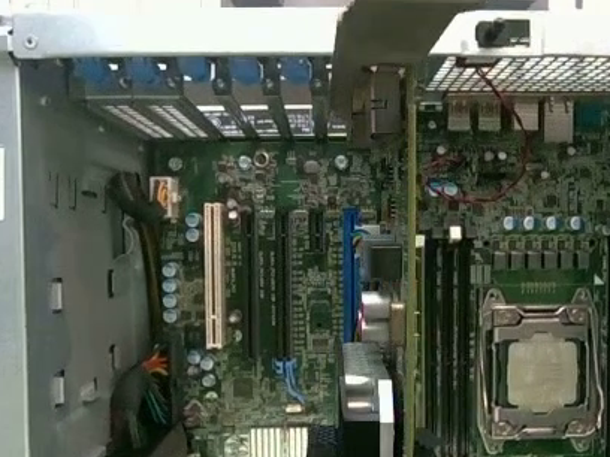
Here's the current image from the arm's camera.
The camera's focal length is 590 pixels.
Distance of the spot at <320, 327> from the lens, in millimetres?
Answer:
approximately 358 mm
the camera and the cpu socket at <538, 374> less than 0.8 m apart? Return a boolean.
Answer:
true
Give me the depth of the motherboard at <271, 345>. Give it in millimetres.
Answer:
approximately 358 mm
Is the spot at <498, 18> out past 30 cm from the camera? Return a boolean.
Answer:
false
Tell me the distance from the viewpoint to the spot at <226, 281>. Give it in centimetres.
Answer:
approximately 36.0 cm
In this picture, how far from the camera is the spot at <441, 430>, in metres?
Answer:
approximately 0.351 m
